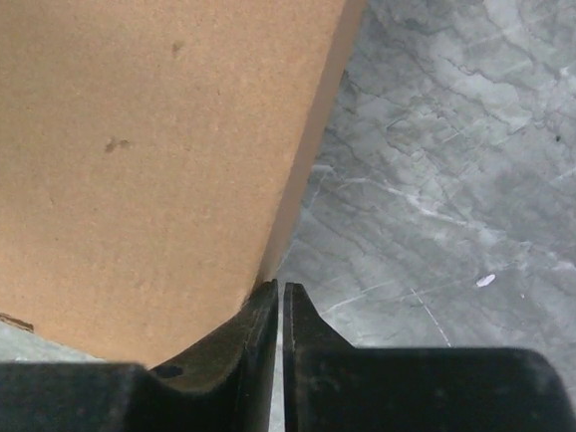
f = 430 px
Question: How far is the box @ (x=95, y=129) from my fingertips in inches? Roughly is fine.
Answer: The box is 3 in away.

